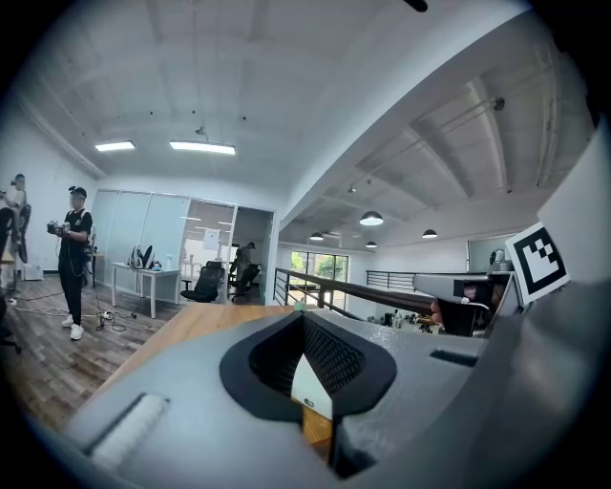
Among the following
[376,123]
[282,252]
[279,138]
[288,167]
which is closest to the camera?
[376,123]

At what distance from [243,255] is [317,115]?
426.8 cm

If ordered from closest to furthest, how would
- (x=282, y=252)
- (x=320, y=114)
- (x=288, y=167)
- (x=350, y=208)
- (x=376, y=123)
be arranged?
(x=376, y=123) < (x=320, y=114) < (x=288, y=167) < (x=350, y=208) < (x=282, y=252)

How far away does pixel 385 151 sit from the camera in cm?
274.0

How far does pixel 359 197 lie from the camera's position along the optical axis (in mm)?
4647

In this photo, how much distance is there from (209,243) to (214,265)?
0.547 metres

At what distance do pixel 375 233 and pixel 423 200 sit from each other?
119.54 inches

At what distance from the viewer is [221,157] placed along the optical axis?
3.027 meters

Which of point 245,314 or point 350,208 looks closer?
point 245,314

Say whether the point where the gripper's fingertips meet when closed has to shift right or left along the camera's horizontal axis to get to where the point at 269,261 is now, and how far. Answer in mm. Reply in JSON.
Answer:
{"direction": "left", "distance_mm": 799}

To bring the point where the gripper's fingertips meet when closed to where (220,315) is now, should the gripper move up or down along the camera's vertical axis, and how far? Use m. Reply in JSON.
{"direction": "down", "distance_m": 0.406}

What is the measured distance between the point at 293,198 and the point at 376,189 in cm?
293.2

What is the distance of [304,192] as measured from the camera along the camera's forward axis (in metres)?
2.192

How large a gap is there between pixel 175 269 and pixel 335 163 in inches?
131.71

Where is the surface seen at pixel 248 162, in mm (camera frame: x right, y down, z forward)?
(-1429, -2059, 3344)

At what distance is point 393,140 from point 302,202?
2.457 meters

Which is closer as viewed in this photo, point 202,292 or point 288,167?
point 202,292

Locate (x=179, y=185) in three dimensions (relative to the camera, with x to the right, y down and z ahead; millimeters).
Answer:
(-2958, -1333, 2659)

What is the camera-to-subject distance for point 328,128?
1.687 meters

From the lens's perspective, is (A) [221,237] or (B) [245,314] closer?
(B) [245,314]

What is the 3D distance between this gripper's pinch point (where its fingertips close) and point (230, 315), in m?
0.926

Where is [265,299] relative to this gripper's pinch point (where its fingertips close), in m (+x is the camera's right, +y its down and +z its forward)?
(-0.886, 1.289, 3.048)

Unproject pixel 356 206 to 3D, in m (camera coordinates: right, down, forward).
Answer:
(1.994, -1.324, 5.164)

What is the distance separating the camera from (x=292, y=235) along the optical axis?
6.550m

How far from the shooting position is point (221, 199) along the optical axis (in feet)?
9.925

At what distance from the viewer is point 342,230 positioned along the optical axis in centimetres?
649.6

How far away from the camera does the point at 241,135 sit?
2523 millimetres
